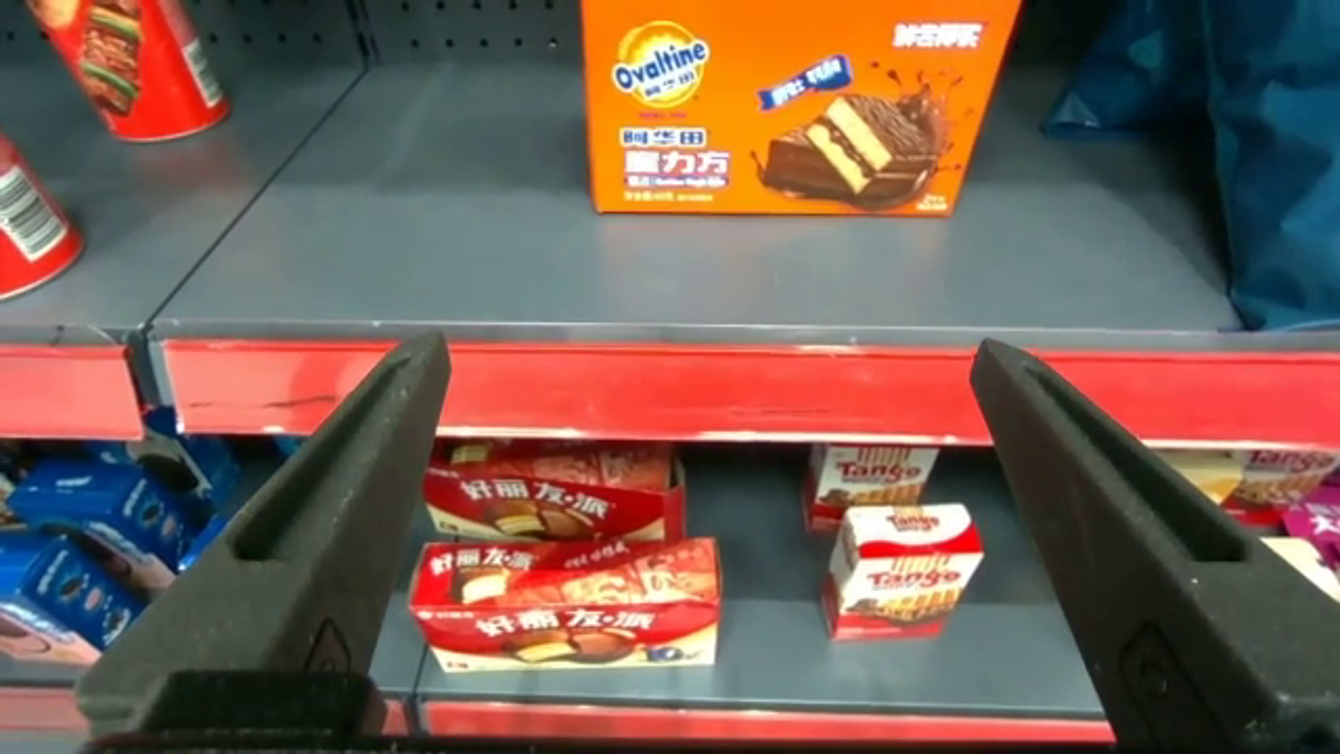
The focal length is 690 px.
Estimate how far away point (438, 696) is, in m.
0.58
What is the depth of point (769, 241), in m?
0.33
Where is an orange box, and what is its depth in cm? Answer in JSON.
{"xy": [779, 107], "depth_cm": 30.3}
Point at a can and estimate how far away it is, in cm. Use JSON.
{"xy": [128, 42], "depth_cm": 39.0}
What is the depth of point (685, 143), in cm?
31.8
